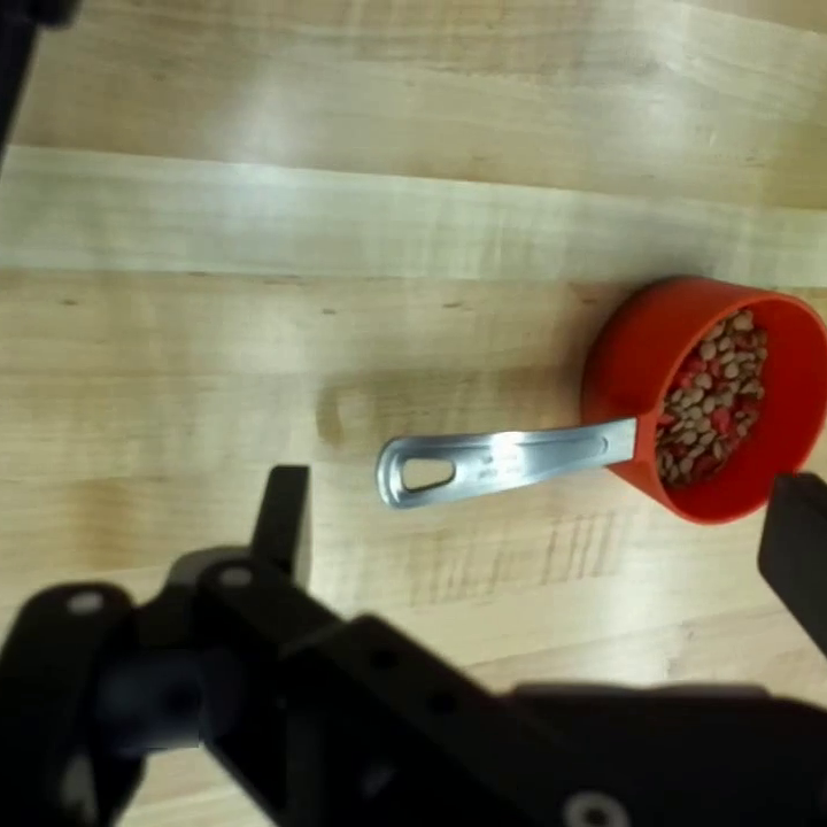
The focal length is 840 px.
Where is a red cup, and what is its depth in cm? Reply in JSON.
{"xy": [650, 334], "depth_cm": 24.0}
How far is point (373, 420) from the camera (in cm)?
23.7
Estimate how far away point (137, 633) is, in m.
0.109
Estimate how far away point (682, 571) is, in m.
0.314
